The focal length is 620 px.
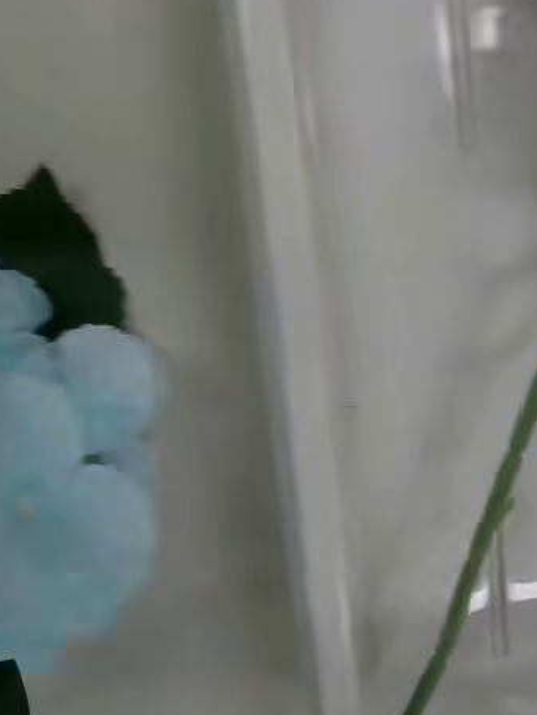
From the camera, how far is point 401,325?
0.21 m

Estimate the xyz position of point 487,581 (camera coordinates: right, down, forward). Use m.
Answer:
(0.080, 0.082, 0.223)

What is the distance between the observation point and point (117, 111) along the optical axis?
206 millimetres

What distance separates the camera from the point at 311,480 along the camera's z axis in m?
0.18

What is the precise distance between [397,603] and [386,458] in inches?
2.21

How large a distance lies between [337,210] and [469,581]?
14.0 cm

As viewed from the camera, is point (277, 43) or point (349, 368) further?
point (349, 368)

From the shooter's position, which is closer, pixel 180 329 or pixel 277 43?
pixel 277 43

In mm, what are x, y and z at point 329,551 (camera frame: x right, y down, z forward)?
(18, 59, 186)

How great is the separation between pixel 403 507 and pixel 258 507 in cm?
5.2

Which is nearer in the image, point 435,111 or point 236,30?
point 236,30

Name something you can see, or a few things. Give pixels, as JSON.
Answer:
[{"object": "blue flower", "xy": [27, 497]}]

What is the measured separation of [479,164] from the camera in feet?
0.68

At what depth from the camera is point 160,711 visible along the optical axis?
0.761 feet

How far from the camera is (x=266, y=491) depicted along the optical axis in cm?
22.3

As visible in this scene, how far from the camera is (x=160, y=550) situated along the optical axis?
22.4cm

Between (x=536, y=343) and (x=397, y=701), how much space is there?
0.14 metres

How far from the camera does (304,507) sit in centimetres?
18.4
